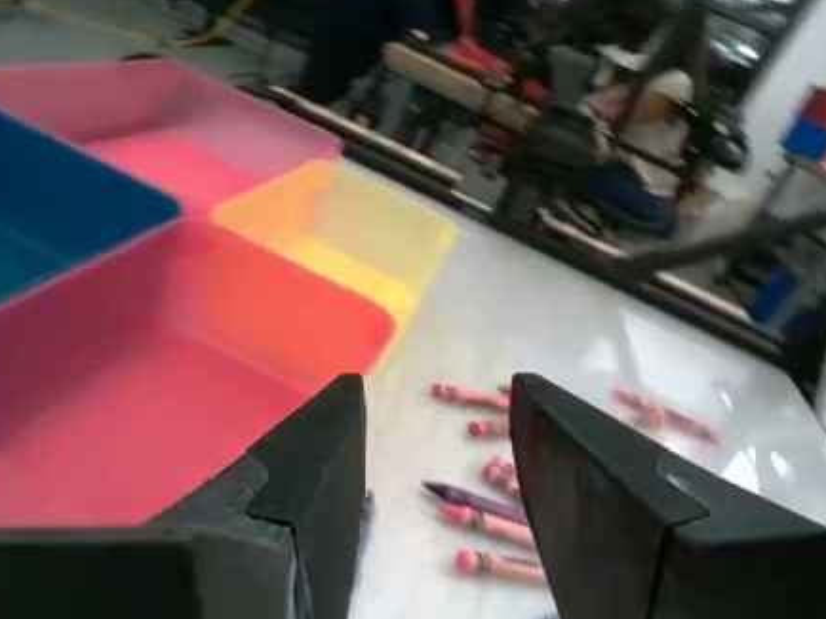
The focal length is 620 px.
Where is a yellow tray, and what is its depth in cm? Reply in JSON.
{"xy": [322, 216], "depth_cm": 53.6}
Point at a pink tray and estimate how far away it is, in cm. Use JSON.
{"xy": [73, 406], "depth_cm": 28.1}
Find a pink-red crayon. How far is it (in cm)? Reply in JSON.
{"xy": [474, 560], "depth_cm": 29.1}
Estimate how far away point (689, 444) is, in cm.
48.0
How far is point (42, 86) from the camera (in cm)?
44.5
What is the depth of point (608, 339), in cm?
61.1
